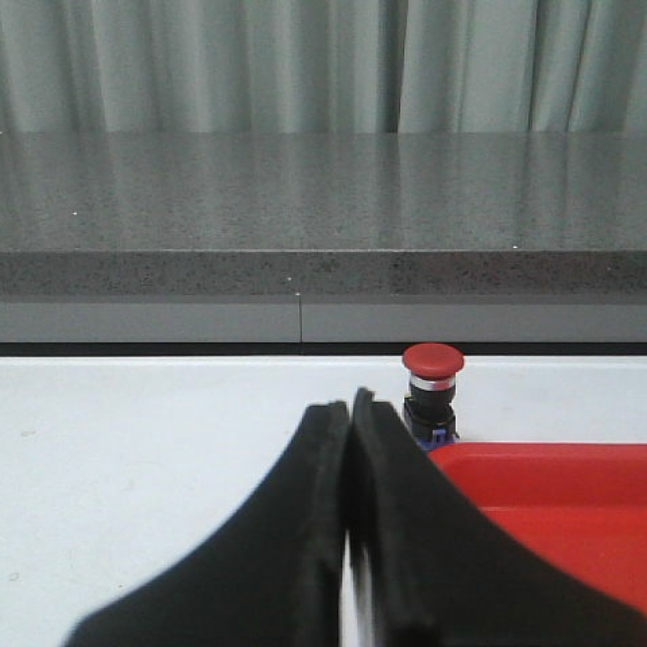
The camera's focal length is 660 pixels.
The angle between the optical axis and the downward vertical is 65°.
